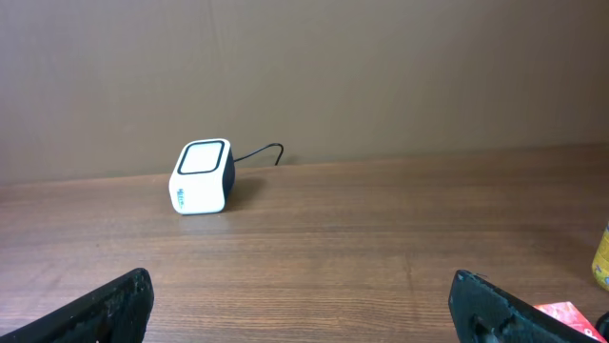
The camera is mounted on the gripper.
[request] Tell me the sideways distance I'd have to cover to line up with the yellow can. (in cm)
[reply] right by 28.8 centimetres
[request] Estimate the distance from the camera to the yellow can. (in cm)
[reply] ~29.5 centimetres
